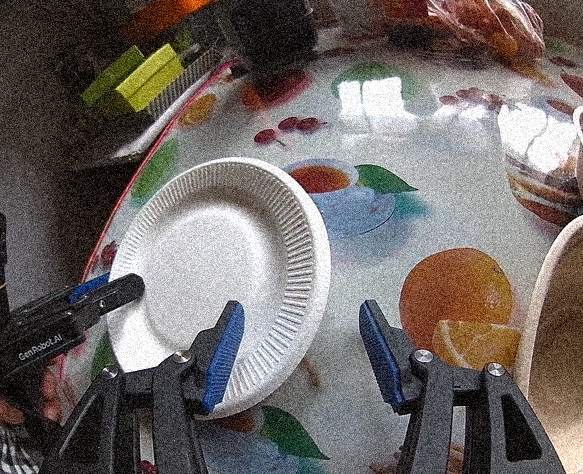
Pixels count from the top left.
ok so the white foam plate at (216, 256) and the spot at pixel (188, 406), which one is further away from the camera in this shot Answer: It would be the white foam plate at (216, 256).
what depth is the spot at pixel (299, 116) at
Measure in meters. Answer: I'd say 0.224 meters.
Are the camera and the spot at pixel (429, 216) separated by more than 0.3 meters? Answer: No
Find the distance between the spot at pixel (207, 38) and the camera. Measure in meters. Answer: The spot at pixel (207, 38) sits about 0.462 meters away.
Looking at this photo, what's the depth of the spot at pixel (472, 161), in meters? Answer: The camera is 0.140 meters from the spot at pixel (472, 161).
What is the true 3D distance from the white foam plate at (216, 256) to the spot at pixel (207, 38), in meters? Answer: Around 0.598 meters.
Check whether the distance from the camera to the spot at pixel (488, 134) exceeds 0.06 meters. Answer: Yes
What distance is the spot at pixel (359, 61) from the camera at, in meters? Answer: The depth is 0.246 meters.
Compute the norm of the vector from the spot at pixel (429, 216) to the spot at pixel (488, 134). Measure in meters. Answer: Somewhere around 0.098 meters.
